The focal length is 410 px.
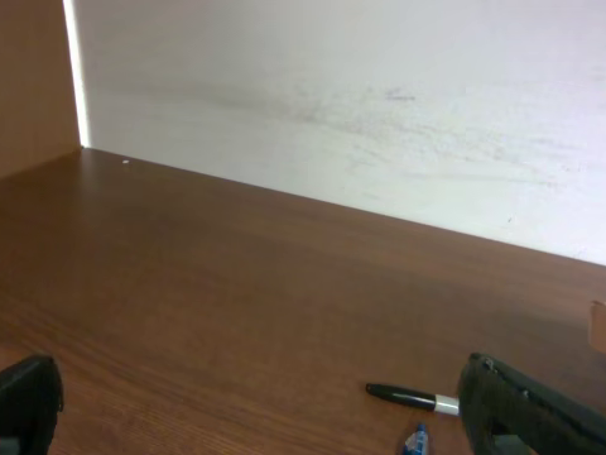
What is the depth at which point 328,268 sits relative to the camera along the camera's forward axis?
0.478 meters

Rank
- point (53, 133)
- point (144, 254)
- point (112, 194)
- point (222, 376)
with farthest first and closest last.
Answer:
point (53, 133) > point (112, 194) > point (144, 254) > point (222, 376)

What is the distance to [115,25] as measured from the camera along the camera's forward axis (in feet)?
2.003

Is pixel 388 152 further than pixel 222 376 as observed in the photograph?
Yes

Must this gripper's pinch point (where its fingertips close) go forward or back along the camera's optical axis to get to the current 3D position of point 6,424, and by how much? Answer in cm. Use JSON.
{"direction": "back", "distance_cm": 2.4}

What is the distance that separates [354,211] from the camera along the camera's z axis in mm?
627

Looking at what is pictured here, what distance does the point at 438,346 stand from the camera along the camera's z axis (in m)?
0.388

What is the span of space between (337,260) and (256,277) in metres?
0.106

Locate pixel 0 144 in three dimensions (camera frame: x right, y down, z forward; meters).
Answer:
(-0.440, -0.121, 0.554)

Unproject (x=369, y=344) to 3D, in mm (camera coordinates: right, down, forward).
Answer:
(59, 105, 376)

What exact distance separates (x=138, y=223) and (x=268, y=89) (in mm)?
266

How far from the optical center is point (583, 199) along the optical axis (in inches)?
21.92

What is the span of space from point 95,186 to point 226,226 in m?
0.221

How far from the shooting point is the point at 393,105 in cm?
56.3

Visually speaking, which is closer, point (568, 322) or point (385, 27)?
point (568, 322)

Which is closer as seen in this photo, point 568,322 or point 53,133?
point 568,322

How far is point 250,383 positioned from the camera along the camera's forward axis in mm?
315

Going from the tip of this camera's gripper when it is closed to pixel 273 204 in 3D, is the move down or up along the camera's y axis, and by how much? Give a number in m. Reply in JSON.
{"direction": "up", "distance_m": 0.069}

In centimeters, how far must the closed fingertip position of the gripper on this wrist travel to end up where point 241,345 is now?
26.8

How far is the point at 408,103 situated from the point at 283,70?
0.177 m

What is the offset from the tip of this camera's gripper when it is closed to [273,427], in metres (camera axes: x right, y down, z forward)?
(-0.011, 0.106, 0.191)

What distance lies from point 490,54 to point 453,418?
0.416 meters

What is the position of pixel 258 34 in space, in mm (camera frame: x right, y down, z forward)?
(-63, -268, 565)

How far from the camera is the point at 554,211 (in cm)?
57.2

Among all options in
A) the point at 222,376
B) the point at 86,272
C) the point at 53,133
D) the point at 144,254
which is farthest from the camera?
the point at 53,133

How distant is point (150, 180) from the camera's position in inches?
24.83

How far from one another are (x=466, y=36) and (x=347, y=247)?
0.953 ft
